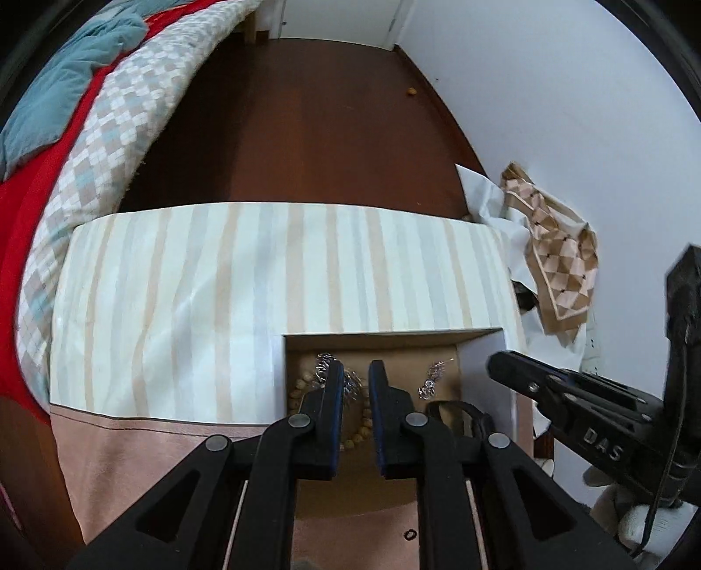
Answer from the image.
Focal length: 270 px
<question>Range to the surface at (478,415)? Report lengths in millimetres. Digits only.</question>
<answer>185</answer>
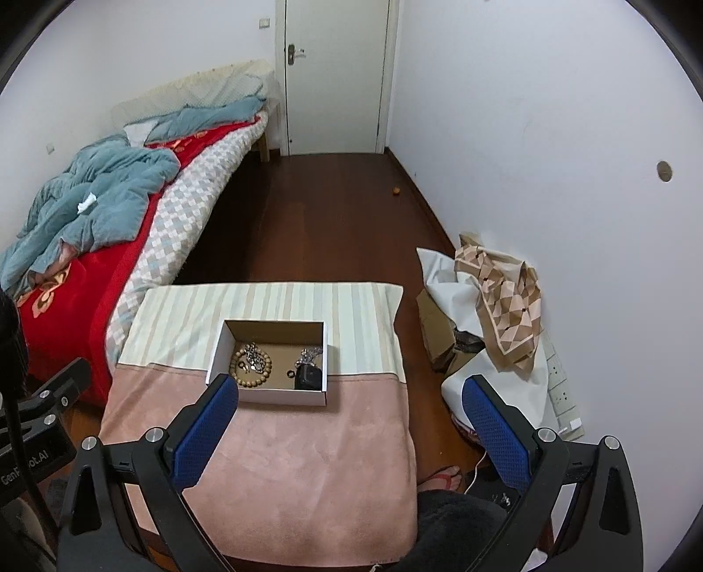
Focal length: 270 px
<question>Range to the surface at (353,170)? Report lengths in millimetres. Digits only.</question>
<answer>1957</answer>
